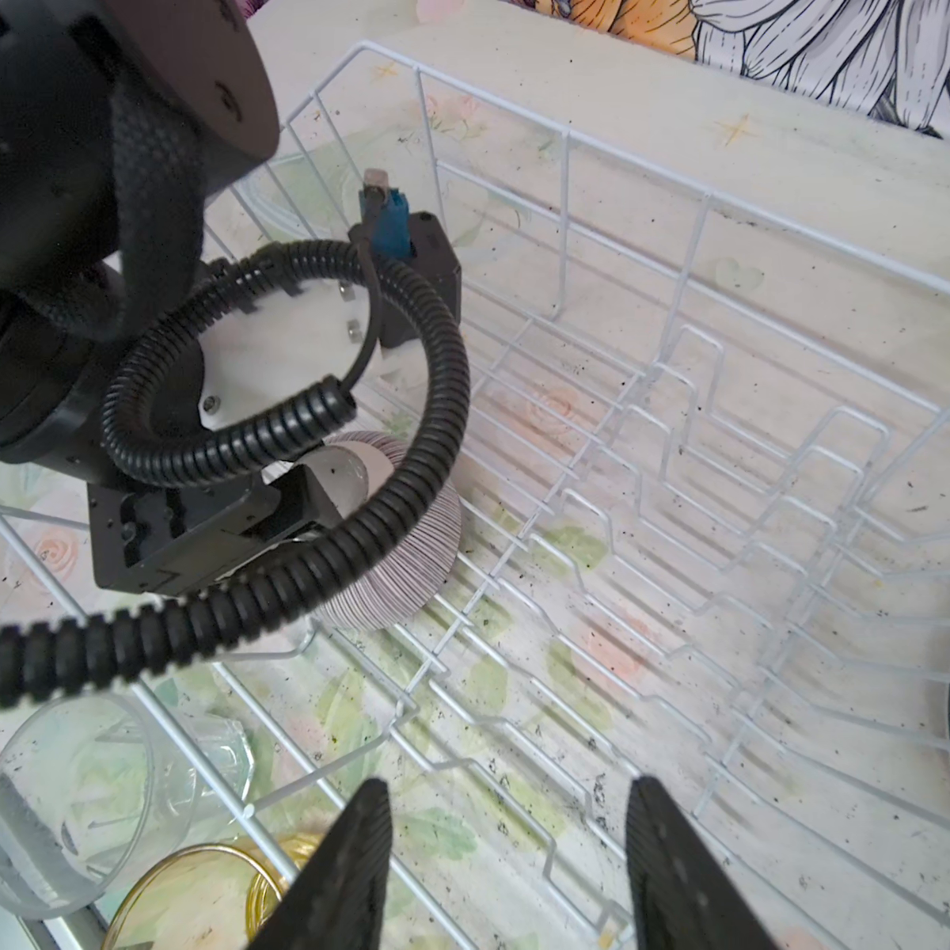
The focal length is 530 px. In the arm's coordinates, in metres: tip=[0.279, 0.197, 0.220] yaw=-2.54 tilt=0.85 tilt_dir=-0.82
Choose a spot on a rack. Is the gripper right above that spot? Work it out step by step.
Rack: at (756, 486)
Going straight down, the gripper lands at: (564, 752)
Gap right in the picture ≈ 0.122 m
Gap up in the picture ≈ 0.138 m
Picture right, in the arm's axes = (cos(yaw), sin(yaw)) = (cos(-2.54), sin(-2.54)) = (-0.824, -0.566)
Picture up, in the arm's axes = (-sin(yaw), cos(yaw)) = (0.566, -0.824)
Move = gap right × picture right + gap up × picture up = 0.122 × (-0.824, -0.566) + 0.138 × (0.566, -0.824) = (-0.022, -0.183) m
Target = tip + move = (0.279, 0.197) + (-0.022, -0.183) = (0.257, 0.014) m
Distance to move = √((-0.022)² + (-0.183)²) = 0.184 m
Lined up (within 0.02 m)? 0.184 ≥ 0.02, so no
